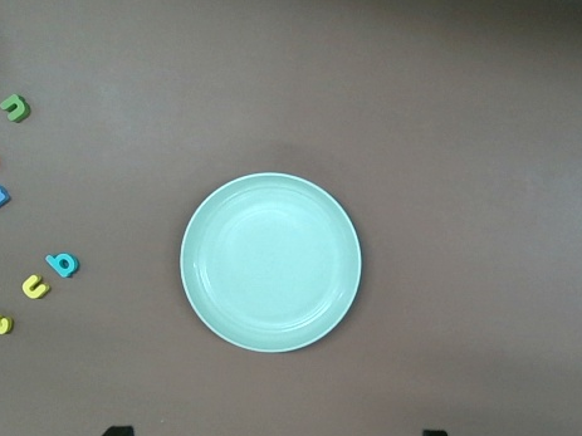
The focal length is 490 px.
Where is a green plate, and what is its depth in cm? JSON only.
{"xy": [270, 258], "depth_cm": 55.2}
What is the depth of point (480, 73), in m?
0.533
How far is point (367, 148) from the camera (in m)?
0.544
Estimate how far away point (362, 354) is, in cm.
56.7
